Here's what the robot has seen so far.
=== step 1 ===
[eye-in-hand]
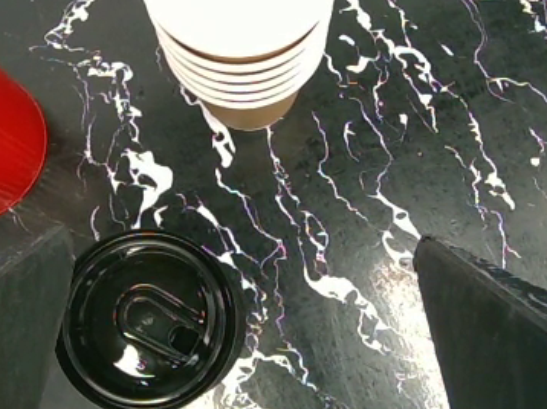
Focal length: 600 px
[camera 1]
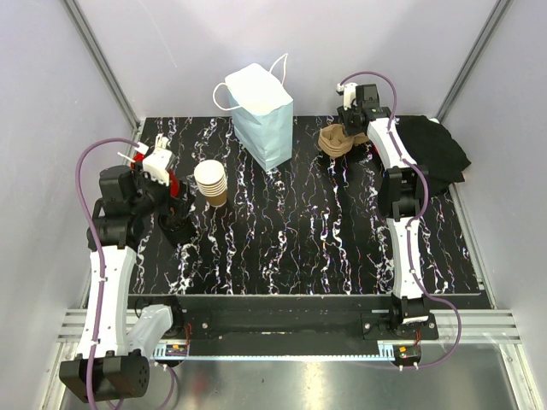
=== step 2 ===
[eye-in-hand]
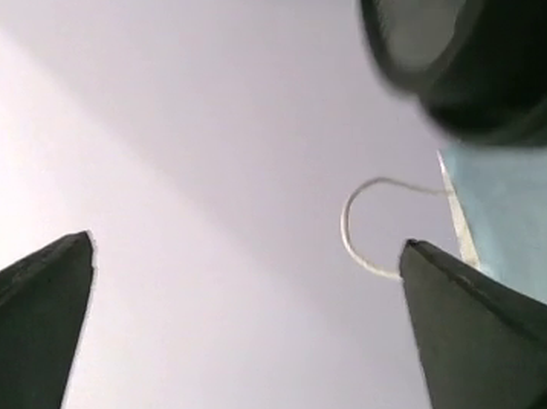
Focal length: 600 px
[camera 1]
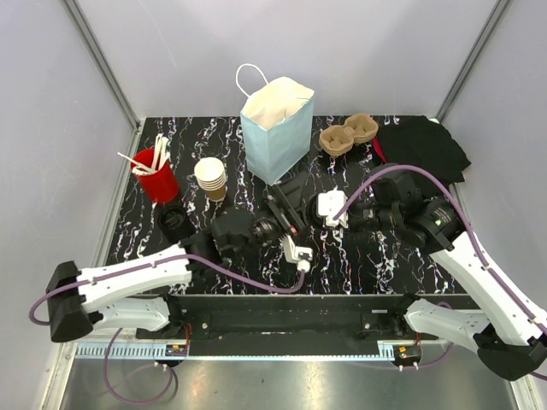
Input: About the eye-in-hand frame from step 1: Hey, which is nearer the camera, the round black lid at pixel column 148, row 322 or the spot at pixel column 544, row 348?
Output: the spot at pixel column 544, row 348
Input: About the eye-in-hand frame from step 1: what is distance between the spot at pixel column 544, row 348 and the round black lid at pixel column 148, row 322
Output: roughly 243 millimeters
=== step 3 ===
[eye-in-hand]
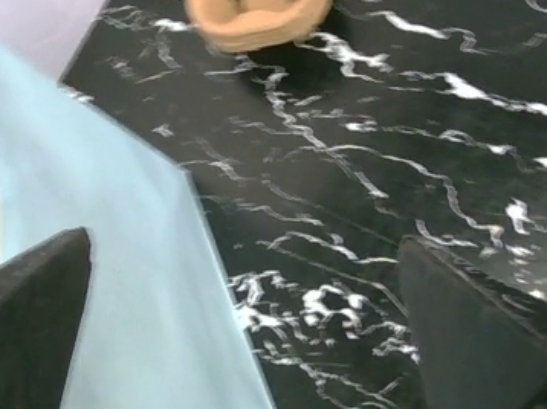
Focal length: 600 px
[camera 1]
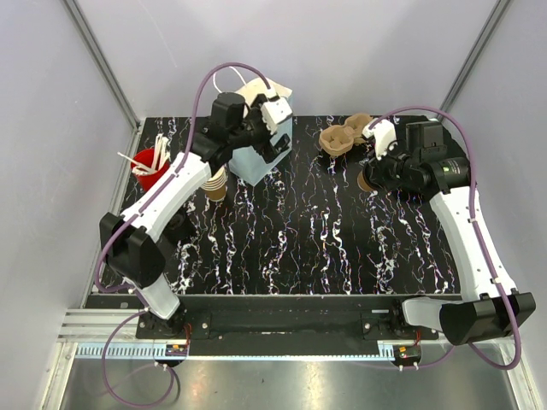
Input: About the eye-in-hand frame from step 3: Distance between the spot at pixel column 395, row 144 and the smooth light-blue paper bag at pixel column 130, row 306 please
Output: roughly 243 millimeters
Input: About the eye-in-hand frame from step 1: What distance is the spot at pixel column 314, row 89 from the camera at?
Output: roughly 406 millimeters
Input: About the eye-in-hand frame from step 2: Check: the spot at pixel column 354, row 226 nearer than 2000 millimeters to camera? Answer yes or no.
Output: yes
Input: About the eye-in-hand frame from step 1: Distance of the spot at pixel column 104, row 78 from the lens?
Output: roughly 407 millimeters
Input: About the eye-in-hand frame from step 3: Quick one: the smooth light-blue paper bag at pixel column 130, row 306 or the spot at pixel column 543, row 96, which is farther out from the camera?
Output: the spot at pixel column 543, row 96
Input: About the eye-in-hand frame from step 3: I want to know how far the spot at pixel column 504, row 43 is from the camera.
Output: roughly 440 millimeters
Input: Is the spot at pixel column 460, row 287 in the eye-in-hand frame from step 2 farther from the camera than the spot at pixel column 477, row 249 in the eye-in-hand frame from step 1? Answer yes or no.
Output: no
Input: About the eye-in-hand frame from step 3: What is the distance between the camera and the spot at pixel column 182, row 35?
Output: roughly 526 millimeters
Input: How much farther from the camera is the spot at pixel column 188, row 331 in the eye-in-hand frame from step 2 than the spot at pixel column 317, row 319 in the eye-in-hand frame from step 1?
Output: 352 millimeters
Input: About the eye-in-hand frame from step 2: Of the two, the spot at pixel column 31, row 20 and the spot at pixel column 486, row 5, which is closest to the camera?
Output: the spot at pixel column 486, row 5
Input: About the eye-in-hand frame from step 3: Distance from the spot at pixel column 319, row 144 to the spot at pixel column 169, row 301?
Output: roughly 190 millimeters
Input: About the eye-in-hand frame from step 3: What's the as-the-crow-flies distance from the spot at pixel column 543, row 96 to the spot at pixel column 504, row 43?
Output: roughly 50 millimeters
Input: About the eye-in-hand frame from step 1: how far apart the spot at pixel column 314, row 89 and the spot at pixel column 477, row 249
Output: roughly 150 millimeters
